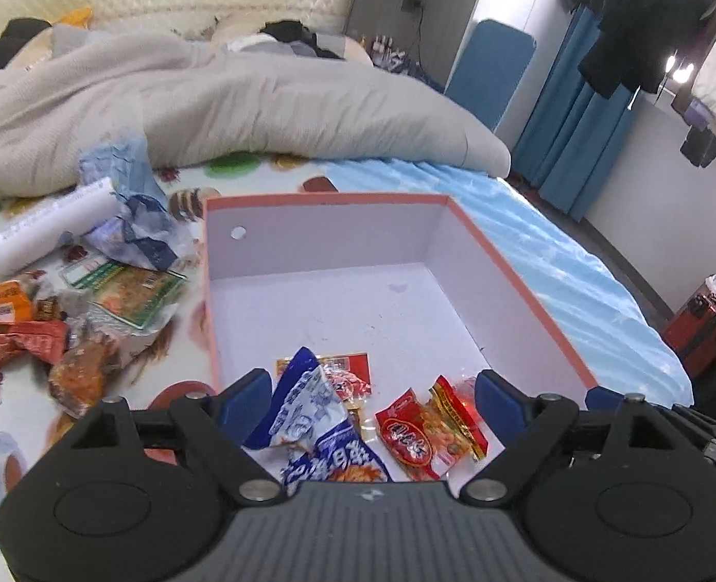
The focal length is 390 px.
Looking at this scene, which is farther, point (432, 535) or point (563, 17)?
point (563, 17)

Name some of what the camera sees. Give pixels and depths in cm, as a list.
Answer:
- grey duvet (221, 106): 59.8 cm
- white tube (51, 230): 37.8 cm
- red packet (426, 431): 33.7 cm
- blue snack bag (318, 421): 31.0 cm
- pink box (324, 199): 43.1 cm
- small red-orange packet (347, 362): 39.9 cm

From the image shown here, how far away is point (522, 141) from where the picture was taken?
84.70 inches

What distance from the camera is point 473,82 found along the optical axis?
1.55m

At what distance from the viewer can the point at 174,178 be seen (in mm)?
591

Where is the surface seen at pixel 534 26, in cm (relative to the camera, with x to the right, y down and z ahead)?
(92.8, -142.4, 154.4)

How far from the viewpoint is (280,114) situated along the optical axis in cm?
64.6

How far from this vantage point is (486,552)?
44 millimetres

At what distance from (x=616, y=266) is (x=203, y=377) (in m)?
2.32

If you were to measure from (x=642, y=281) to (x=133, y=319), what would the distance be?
94.19 inches

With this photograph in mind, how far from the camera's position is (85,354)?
0.971 feet

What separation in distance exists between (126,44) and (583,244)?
2.31 meters

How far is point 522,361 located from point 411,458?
162mm

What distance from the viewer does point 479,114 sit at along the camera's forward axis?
1.57m

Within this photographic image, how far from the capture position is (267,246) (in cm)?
45.1

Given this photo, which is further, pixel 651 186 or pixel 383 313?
pixel 651 186

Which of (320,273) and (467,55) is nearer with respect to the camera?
(320,273)

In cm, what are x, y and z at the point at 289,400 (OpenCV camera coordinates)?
(-5.8, 9.3, 31.5)
